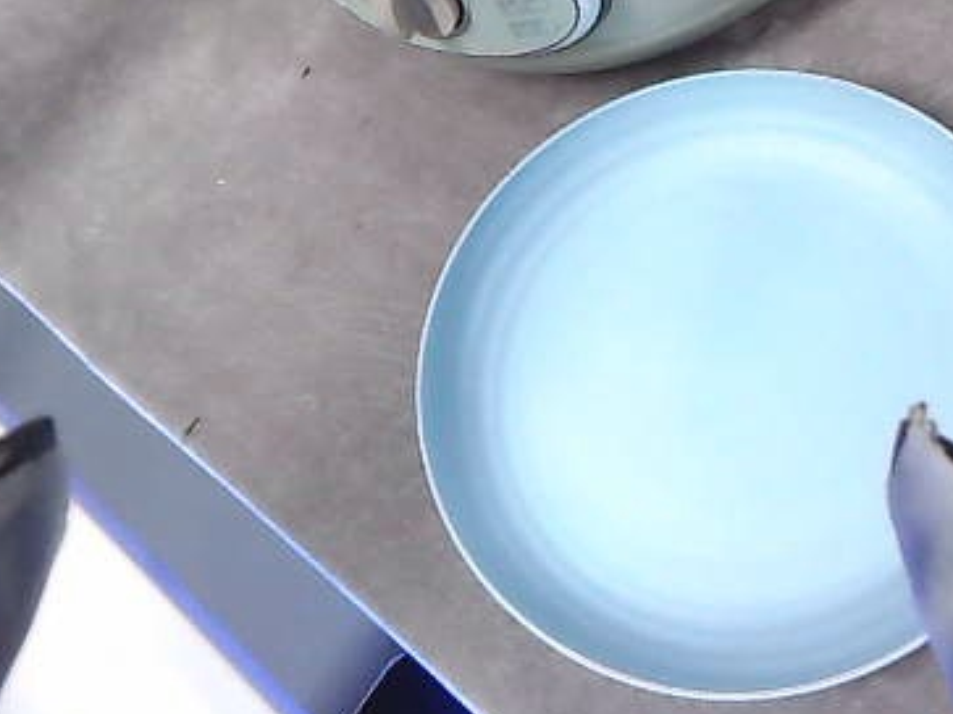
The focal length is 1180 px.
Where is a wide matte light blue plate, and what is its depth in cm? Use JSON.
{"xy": [691, 316], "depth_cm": 39.4}
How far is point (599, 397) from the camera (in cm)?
39.5
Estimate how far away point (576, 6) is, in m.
0.380
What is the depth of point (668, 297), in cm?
40.0
